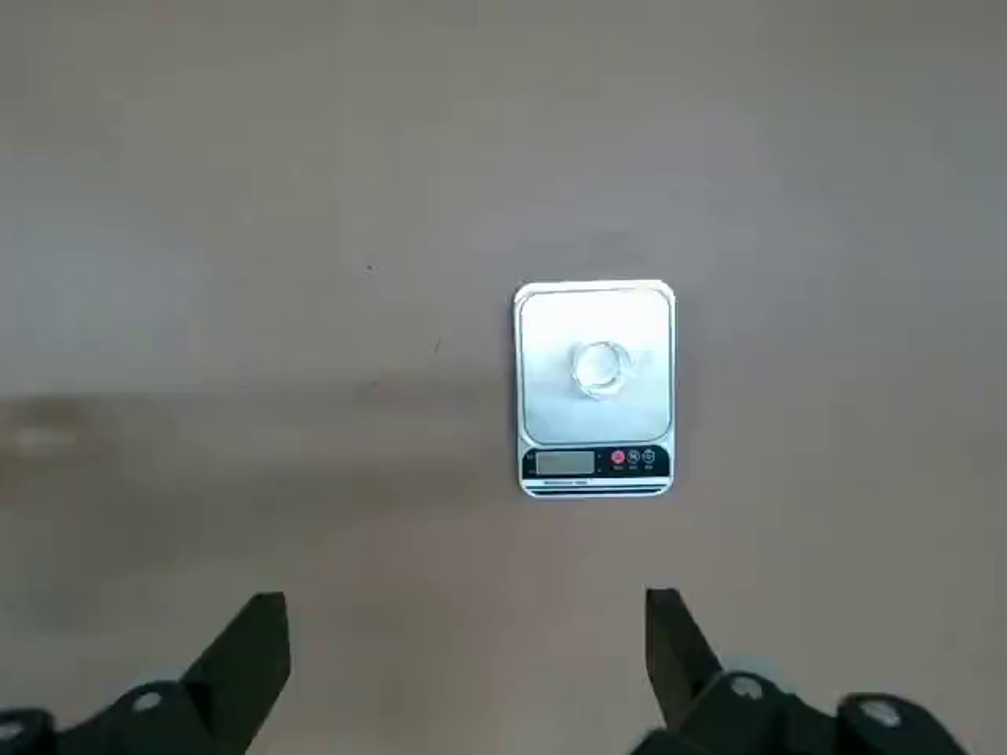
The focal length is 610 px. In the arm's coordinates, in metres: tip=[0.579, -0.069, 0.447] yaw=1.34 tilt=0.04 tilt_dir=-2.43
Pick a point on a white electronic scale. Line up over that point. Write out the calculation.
White electronic scale: at (570, 419)
Where the gripper would land: (512, 394)
Offset right in the picture ≈ 0.054 m
Offset up in the picture ≈ -0.019 m
Picture right, in the arm's axes = (cos(yaw), sin(yaw)) = (cos(1.34), sin(1.34)) = (0.229, 0.973)
Picture up, in the arm's axes = (-sin(yaw), cos(yaw)) = (-0.973, 0.229)
Move = offset right * picture right + offset up * picture up = 0.054 * (0.229, 0.973) + (-0.019) * (-0.973, 0.229) = (0.031, 0.048) m
Target = tip + move = (0.579, -0.069) + (0.031, 0.048) = (0.610, -0.021) m
Distance to move = sqrt(0.031^2 + 0.048^2) = 0.057 m
Lined up to begin with (within 0.02 m)? 0.057 >= 0.02, so no
